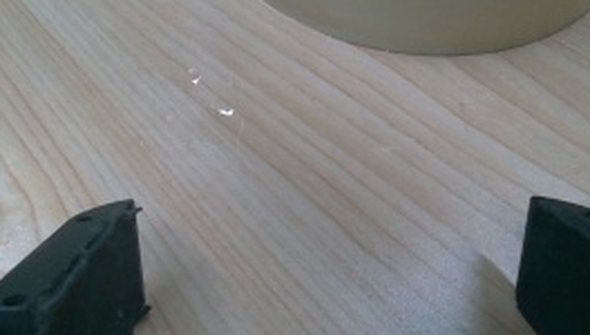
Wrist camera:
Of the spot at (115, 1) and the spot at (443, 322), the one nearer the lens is the spot at (443, 322).
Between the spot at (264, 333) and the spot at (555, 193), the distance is 75 mm.
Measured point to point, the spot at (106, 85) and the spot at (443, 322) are 103 mm apart.
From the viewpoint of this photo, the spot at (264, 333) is 97 mm away.
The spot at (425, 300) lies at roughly 101 mm from the camera.
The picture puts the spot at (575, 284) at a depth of 74 mm.
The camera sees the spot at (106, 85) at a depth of 131 mm.
